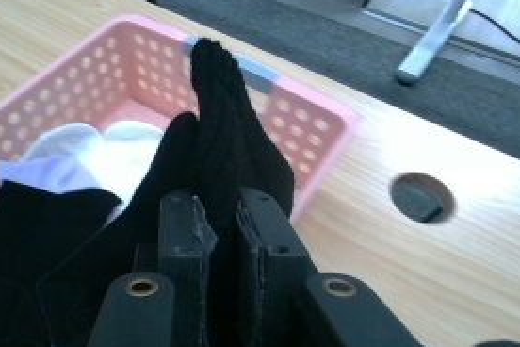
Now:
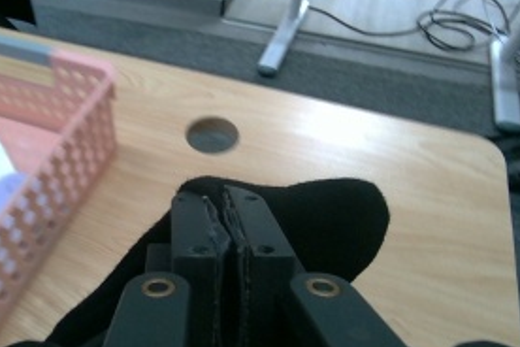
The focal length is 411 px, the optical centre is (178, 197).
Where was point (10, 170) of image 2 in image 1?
hidden
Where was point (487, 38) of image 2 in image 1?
out of view
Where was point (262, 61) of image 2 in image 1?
[403, 66]
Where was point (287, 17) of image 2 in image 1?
[442, 19]
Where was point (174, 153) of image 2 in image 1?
[374, 211]
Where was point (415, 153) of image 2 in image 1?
out of view
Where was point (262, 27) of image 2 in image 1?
[409, 25]
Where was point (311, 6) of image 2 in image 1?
[474, 9]
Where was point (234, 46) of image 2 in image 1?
[373, 42]
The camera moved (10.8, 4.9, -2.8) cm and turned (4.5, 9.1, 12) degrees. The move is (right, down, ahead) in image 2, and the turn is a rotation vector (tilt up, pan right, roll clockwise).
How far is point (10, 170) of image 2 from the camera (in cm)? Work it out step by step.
Match in image 1: hidden, so can't triangulate
Estimated depth ≈ 35.4 cm
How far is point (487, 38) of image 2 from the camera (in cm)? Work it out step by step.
Match in image 1: out of view, so can't triangulate
Estimated depth ≈ 150.7 cm
